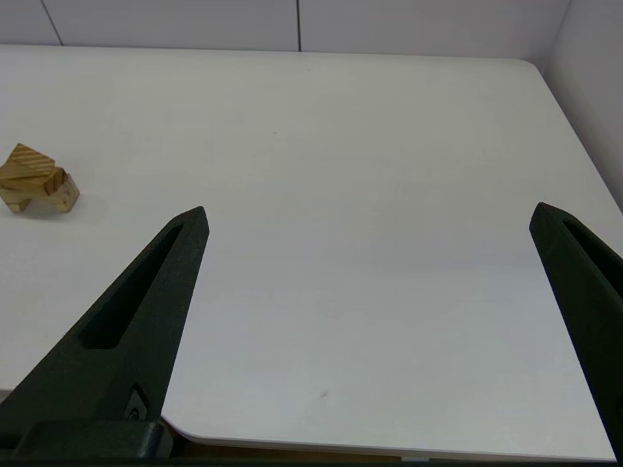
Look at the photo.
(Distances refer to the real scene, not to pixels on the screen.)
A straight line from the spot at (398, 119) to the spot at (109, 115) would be 15 inches long.
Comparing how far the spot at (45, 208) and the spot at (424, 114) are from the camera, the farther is the spot at (424, 114).
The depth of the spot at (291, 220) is 16 inches.
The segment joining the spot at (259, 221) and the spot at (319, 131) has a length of 7 inches.
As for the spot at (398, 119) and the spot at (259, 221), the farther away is the spot at (398, 119).
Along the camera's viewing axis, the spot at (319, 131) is 21 inches out.
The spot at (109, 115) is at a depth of 22 inches.
